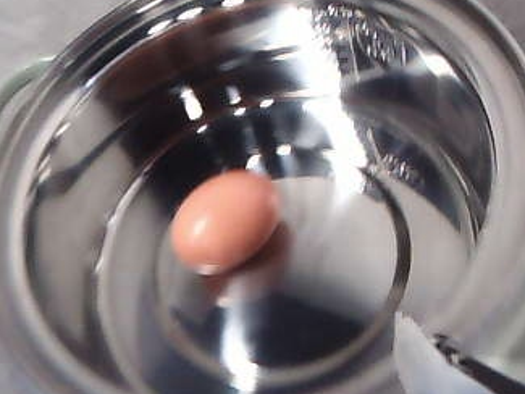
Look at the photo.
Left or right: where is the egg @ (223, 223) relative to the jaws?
right

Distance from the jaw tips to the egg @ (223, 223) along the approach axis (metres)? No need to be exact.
~0.20 metres

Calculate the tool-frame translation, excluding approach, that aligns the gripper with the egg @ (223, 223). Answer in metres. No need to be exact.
right by 0.03 metres, down by 0.06 metres

